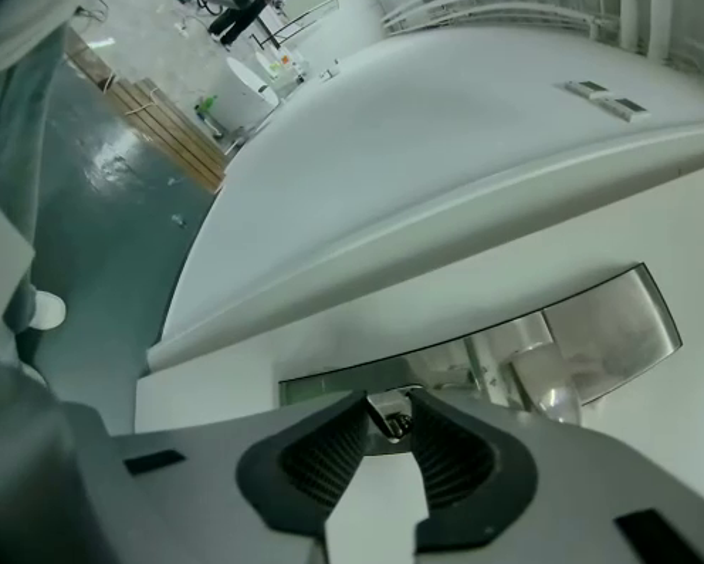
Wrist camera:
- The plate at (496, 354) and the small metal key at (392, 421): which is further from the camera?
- The plate.
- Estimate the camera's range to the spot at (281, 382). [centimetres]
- 21.5 cm.
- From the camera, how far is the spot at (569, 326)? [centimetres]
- 9.8 cm.
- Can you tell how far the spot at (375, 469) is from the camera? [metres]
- 0.137 m.
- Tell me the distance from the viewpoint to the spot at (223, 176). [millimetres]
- 1275 mm.
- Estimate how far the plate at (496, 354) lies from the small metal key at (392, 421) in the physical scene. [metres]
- 0.082 m.
